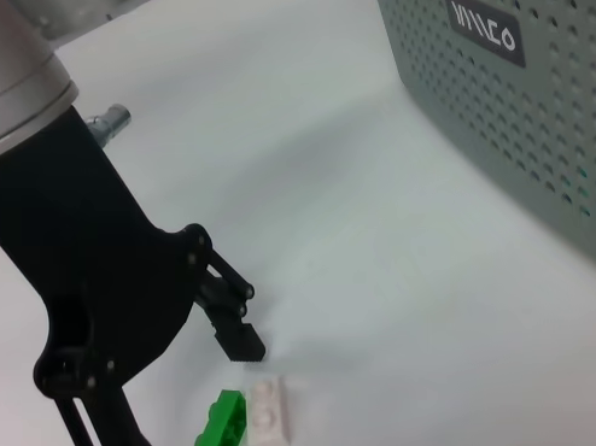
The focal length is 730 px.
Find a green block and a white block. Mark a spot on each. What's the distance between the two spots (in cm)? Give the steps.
Green block: pixel (221, 429), depth ≈ 30.8 cm
White block: pixel (269, 411), depth ≈ 31.3 cm
Offset in the image plane ≈ 2.1 cm
Depth offset = 31.3 − 30.8 = 0.5 cm
Total distance = √(offset in the image plane² + depth offset²) = √(2.1² + 0.5²) = 2.2 cm
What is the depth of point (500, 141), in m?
0.339
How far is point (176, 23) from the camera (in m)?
0.671
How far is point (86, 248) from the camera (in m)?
0.244
